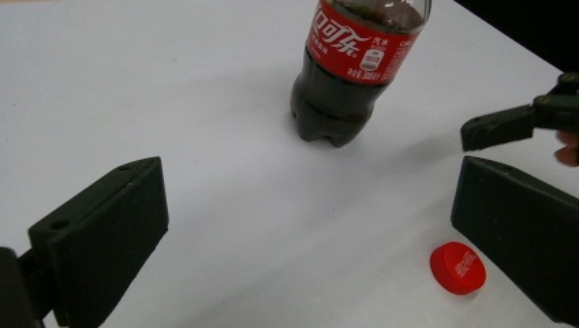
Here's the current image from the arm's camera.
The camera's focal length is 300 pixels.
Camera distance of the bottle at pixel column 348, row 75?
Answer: approx. 0.172m
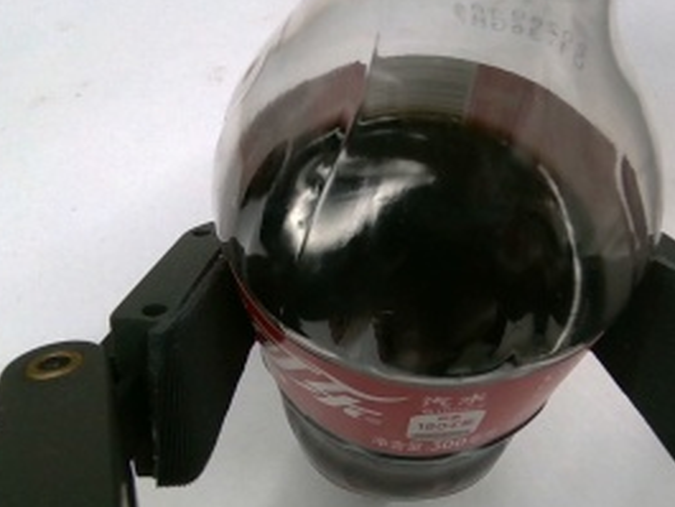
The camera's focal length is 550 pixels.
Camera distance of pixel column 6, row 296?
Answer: approx. 0.204m
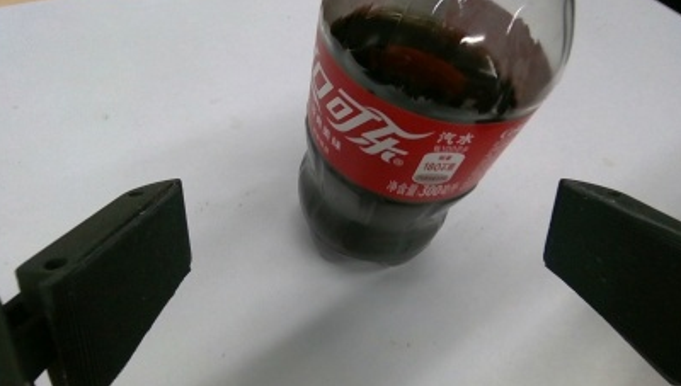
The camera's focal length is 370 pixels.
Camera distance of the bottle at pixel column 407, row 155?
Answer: approx. 0.089m
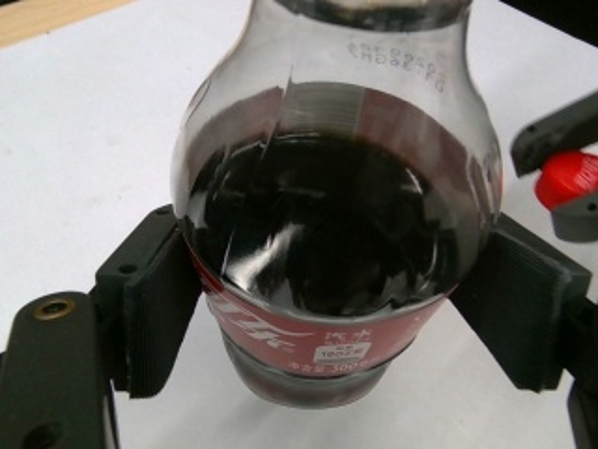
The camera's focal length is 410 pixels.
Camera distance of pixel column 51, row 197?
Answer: approx. 0.244m
